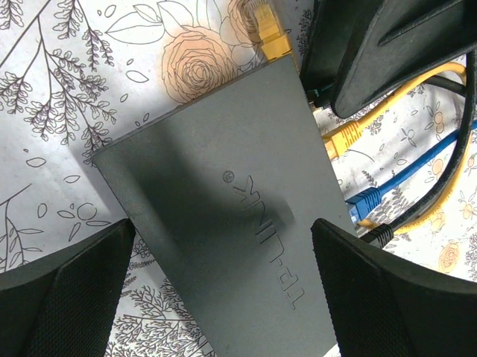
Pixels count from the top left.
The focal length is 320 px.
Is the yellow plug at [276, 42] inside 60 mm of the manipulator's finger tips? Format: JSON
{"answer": false}
